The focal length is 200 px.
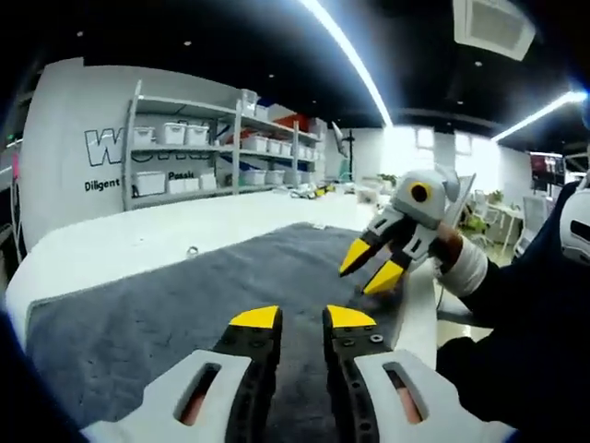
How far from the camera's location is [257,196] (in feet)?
4.211

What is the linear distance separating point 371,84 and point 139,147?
135.74 inches

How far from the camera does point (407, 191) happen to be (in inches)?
8.81

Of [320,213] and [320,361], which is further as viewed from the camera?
[320,213]

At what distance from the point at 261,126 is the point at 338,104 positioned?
2.126 metres

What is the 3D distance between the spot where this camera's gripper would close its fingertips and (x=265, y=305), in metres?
0.103

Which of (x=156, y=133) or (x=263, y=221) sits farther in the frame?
(x=156, y=133)

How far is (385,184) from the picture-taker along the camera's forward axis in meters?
3.338

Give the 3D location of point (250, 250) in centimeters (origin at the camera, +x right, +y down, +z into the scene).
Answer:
(-9.3, 5.9, 36.7)

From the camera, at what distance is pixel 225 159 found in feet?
9.969

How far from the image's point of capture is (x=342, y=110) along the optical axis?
4.393 m

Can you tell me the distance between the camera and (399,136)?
15.474ft

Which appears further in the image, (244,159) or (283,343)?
(244,159)

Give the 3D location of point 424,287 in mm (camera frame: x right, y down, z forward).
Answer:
(192, 102, 240)

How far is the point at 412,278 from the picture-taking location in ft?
0.882

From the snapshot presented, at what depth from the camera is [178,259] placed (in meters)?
0.304

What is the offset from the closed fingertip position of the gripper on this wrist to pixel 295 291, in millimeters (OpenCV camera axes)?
(-1, 41, 117)

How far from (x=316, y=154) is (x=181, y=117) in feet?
10.409

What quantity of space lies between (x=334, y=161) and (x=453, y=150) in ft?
12.023

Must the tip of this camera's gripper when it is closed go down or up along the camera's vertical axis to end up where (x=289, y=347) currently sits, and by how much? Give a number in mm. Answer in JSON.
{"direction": "down", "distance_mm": 63}

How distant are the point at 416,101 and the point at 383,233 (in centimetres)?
482.3

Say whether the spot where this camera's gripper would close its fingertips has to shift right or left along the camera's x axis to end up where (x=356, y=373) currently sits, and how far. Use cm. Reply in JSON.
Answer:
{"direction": "right", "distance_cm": 2.3}

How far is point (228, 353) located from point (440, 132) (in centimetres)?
617.0

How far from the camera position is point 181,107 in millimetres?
1782

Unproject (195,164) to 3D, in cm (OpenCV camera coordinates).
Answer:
(-157.0, -84.8, 261.4)

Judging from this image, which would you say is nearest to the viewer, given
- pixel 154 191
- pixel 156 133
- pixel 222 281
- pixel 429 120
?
pixel 222 281

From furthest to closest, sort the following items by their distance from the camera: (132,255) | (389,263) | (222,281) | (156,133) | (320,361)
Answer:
(156,133)
(132,255)
(222,281)
(389,263)
(320,361)
